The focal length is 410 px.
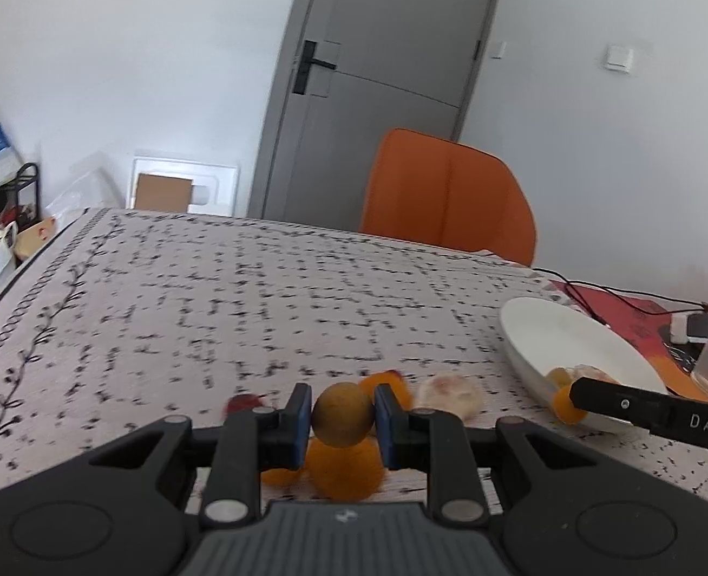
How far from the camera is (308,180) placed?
5.613ft

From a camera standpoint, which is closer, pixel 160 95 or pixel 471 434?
pixel 471 434

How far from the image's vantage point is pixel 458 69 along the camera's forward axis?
5.328 ft

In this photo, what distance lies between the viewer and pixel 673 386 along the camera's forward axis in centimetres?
42.1

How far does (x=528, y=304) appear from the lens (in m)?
0.411

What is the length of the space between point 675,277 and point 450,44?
4.529 feet

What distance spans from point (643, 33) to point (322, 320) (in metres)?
1.276

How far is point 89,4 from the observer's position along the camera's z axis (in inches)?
42.09

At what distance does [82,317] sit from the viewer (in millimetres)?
255

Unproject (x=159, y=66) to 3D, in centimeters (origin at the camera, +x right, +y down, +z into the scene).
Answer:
(-77.8, -90.0, 131.6)

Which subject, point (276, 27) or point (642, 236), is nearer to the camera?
point (642, 236)

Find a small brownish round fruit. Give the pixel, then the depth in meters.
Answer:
[342, 413], 0.127 meters

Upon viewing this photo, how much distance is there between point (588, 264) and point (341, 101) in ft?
3.806

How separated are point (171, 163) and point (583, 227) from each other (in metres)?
1.553

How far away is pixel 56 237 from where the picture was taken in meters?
0.354

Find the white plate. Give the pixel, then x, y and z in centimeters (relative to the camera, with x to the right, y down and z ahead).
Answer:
[574,339], at (25.1, 5.7, 40.8)

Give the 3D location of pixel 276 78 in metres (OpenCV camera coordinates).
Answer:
(-0.309, -0.852, 1.464)

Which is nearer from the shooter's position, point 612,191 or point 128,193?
point 612,191

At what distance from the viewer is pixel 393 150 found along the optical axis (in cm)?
77.5

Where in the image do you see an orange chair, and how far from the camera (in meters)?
[449,195], 0.894 meters
